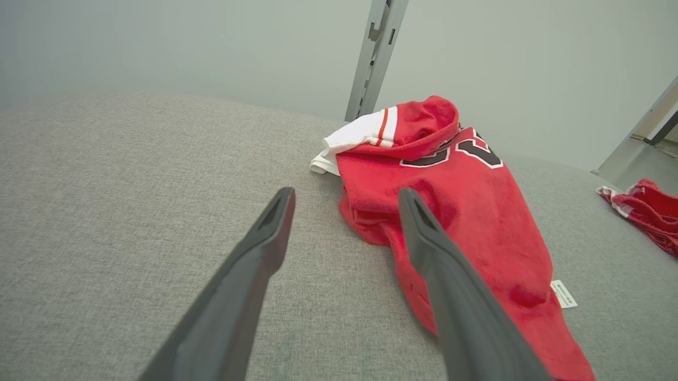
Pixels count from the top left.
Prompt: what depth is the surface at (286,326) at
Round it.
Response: 16 cm

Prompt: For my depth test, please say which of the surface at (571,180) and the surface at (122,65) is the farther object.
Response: the surface at (122,65)

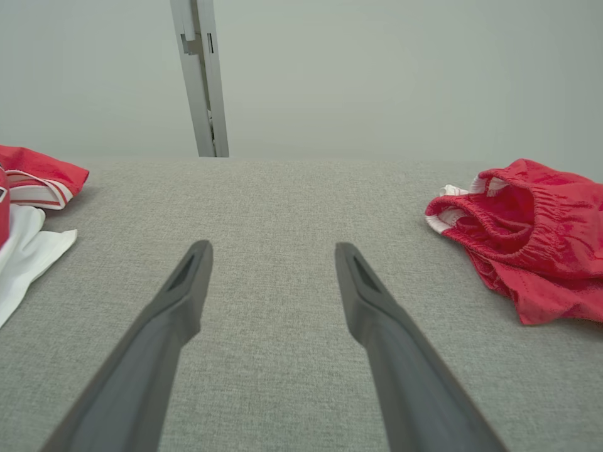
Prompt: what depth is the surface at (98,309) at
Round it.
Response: 20 cm

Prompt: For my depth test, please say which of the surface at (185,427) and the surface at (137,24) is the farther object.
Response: the surface at (137,24)

